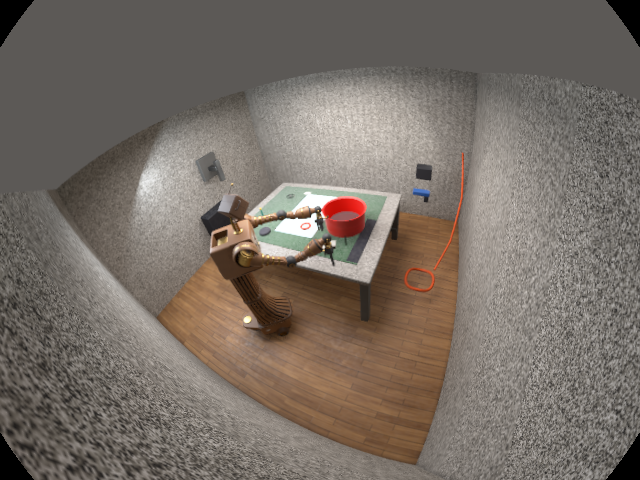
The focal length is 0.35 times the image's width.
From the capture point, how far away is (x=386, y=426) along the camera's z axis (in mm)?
1522

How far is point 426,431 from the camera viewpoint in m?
1.382

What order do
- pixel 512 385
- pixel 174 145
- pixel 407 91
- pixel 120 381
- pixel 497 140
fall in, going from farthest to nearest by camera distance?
pixel 174 145 → pixel 407 91 → pixel 497 140 → pixel 512 385 → pixel 120 381

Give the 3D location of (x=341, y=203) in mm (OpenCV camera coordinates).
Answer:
(255, -432, 2634)

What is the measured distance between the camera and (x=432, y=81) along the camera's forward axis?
225.2 centimetres

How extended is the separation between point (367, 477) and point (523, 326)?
95.4 centimetres

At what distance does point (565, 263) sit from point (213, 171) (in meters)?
4.172

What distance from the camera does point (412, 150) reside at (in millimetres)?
3090

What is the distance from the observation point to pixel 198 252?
11.657 ft

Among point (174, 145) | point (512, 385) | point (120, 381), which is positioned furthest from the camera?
point (174, 145)

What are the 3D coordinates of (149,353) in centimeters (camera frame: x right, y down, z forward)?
(-67.8, 45.2, 63.3)

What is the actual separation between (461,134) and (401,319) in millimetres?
2675

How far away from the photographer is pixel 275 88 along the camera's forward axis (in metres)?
3.310

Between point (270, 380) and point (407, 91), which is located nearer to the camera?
point (270, 380)

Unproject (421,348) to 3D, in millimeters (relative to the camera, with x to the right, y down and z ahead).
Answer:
(1094, 1170, 2062)

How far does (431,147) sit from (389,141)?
66.6cm

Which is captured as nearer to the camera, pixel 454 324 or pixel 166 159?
pixel 454 324

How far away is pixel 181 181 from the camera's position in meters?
2.986

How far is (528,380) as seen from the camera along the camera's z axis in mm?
492

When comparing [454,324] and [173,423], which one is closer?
[173,423]

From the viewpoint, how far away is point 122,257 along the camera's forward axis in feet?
7.472

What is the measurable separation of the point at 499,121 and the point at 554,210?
1.287 meters

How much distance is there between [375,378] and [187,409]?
2017mm
